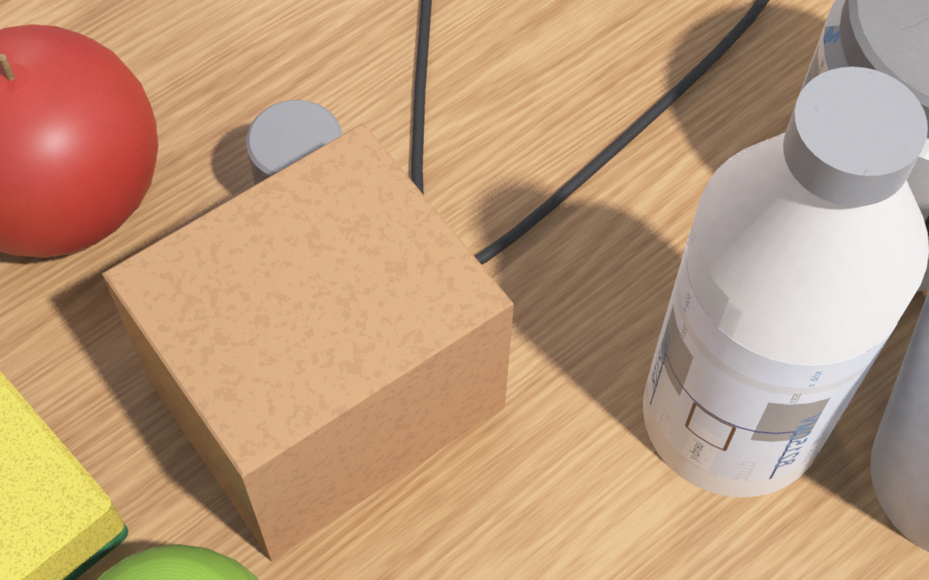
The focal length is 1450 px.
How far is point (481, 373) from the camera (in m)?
0.436
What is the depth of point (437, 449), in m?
0.464
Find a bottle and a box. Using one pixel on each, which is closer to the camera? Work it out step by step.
Bottle: at (790, 286), depth: about 35.2 cm
Box: at (317, 336), depth: about 40.3 cm
Comparison: 35.2 < 40.3
Answer: bottle
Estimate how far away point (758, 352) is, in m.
0.374
